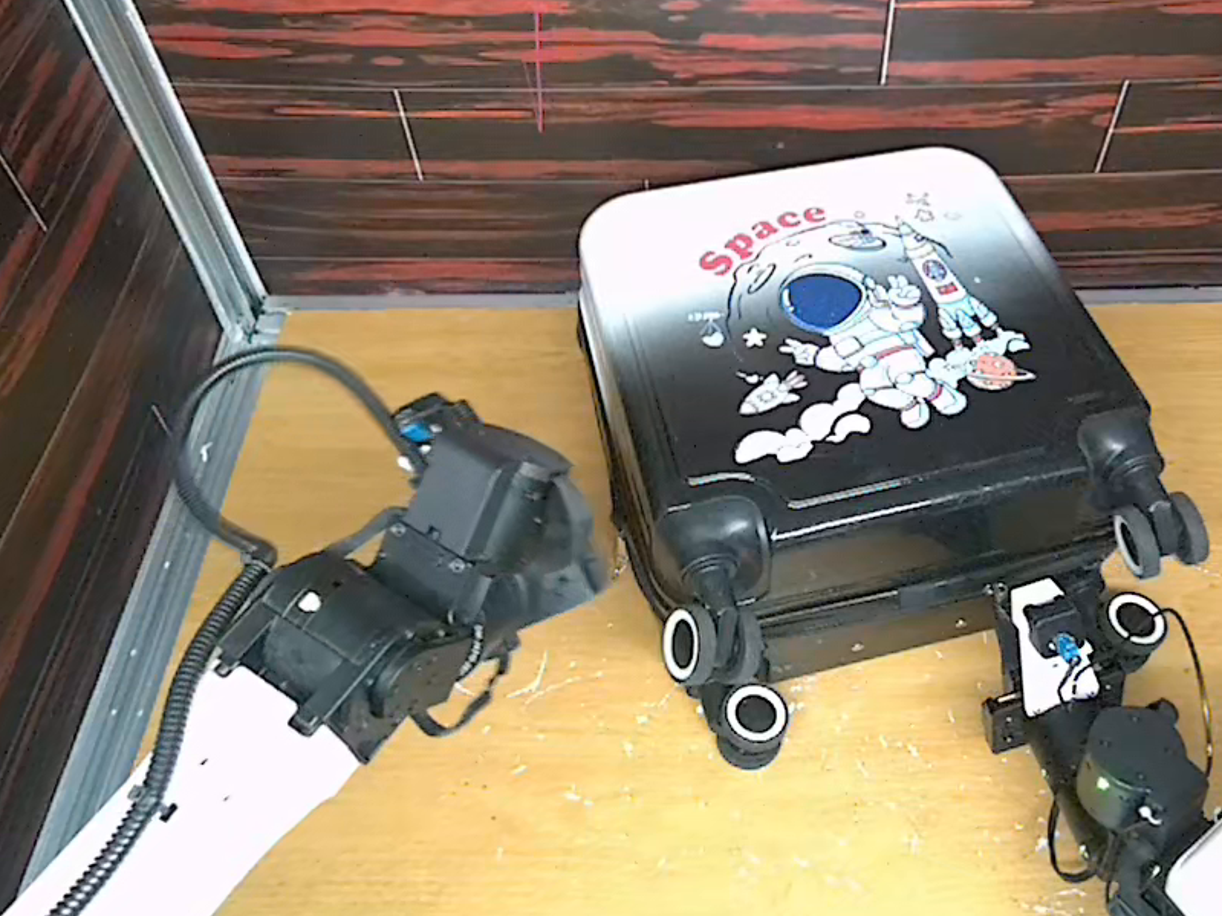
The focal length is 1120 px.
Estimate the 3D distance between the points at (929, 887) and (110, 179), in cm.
92.8
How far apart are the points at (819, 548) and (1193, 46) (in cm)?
59.8
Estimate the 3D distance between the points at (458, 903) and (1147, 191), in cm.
92.7
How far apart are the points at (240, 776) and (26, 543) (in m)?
0.582
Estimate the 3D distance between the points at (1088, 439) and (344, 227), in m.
0.779
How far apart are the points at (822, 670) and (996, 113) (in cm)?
54.3
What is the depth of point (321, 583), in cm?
49.2
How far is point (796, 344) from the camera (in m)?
0.876
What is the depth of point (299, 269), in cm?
123.9
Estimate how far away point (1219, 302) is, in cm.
123.5
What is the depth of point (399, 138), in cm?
108.4
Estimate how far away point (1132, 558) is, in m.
0.821
